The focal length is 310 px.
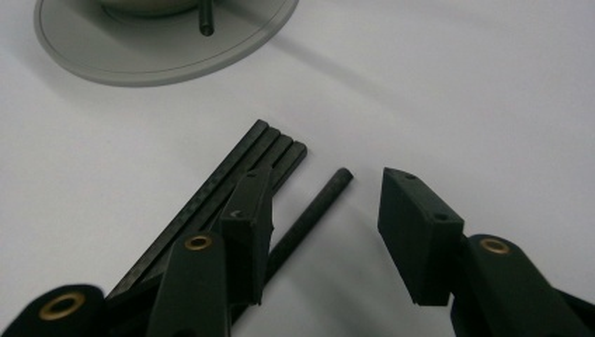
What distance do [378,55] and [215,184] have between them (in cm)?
10.5

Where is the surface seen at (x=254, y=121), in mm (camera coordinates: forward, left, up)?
(142, 20, 22)

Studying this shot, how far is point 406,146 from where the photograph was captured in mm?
133

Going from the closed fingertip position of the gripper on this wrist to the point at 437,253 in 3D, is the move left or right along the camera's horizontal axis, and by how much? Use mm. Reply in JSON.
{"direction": "right", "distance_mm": 22}

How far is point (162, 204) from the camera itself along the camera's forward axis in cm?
12.5

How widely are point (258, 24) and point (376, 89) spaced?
2.93 inches

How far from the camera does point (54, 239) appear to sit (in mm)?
120

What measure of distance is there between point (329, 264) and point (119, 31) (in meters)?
0.166

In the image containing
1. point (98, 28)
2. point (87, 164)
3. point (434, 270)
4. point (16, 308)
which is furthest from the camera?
point (98, 28)

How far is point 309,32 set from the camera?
168 millimetres

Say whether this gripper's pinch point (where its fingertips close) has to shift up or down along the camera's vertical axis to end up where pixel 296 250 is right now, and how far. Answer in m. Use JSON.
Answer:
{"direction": "down", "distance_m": 0.024}

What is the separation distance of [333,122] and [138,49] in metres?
0.112

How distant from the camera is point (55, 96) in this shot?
0.509ft

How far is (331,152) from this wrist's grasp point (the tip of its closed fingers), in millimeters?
25

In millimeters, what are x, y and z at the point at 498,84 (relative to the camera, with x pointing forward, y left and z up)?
(146, -97, 40)

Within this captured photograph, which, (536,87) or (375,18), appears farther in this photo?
(375,18)

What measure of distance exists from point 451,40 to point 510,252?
0.136 metres

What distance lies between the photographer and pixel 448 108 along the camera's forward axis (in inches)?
5.53

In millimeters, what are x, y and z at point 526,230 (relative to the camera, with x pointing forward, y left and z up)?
(114, -86, -24)

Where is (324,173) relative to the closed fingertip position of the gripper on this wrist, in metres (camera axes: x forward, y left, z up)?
(0.016, -0.003, 0.004)

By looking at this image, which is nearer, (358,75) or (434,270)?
(434,270)

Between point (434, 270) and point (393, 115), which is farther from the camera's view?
point (393, 115)

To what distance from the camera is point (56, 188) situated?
0.131m

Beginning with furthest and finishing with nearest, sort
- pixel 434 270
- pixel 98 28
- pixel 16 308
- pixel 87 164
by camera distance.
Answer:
1. pixel 98 28
2. pixel 87 164
3. pixel 16 308
4. pixel 434 270

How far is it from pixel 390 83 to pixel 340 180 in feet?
0.197

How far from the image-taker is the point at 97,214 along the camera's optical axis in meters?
0.125

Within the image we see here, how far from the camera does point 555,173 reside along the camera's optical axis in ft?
0.406
